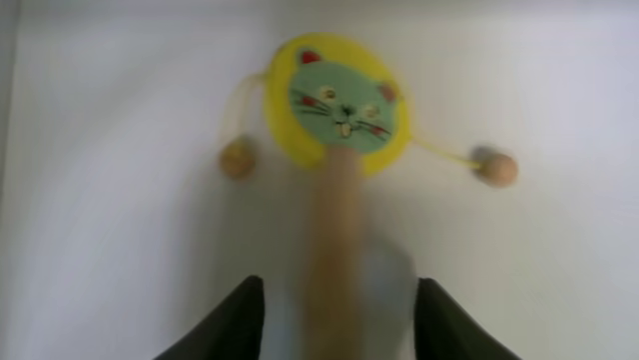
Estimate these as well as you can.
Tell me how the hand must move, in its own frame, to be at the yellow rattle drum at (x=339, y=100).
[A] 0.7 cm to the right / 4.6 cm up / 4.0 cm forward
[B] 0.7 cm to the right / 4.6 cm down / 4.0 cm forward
[A]
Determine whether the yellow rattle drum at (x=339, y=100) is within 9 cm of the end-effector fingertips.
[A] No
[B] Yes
[B]
